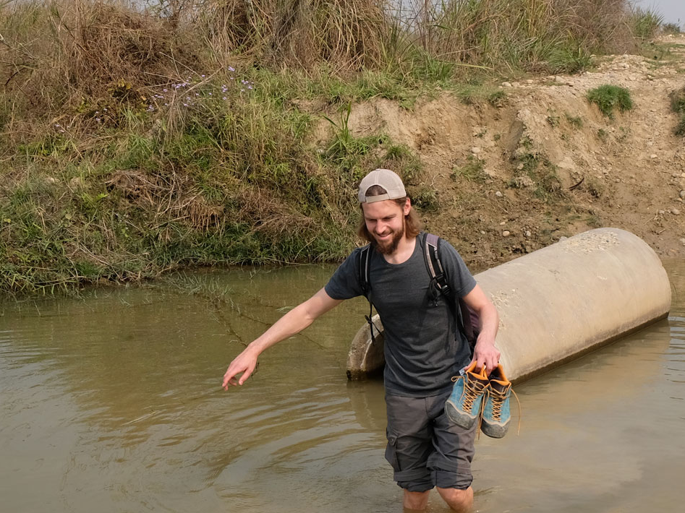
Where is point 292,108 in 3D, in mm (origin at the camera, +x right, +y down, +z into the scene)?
(-534, -1603, 11176)

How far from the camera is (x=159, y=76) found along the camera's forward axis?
461 inches

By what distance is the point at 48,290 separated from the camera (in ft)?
30.2

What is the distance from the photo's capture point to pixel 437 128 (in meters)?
11.6

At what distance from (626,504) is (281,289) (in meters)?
4.97

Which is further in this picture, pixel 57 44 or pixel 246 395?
pixel 57 44

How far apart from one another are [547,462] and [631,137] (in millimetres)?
7542

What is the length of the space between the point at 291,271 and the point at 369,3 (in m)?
3.96

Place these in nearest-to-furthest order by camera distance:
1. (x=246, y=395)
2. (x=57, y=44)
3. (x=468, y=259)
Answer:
(x=246, y=395) → (x=468, y=259) → (x=57, y=44)

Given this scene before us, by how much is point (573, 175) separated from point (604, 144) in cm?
90

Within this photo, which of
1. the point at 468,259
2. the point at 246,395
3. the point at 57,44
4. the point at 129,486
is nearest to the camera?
the point at 129,486

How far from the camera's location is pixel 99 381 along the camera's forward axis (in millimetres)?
6597

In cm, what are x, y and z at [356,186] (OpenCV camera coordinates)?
(14, -71, 1039)

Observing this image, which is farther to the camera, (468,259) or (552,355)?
(468,259)

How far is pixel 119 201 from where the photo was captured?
1002 centimetres

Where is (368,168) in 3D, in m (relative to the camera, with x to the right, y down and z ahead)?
(0.27, -0.91, 10.72)

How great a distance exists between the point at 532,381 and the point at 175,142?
521 centimetres

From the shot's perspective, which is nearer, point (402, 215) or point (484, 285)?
point (402, 215)

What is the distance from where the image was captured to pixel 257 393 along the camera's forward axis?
6.41m

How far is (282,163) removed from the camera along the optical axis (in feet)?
33.7

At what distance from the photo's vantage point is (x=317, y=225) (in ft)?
33.5

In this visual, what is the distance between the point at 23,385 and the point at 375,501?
2760 millimetres

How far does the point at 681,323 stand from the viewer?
7.86 m
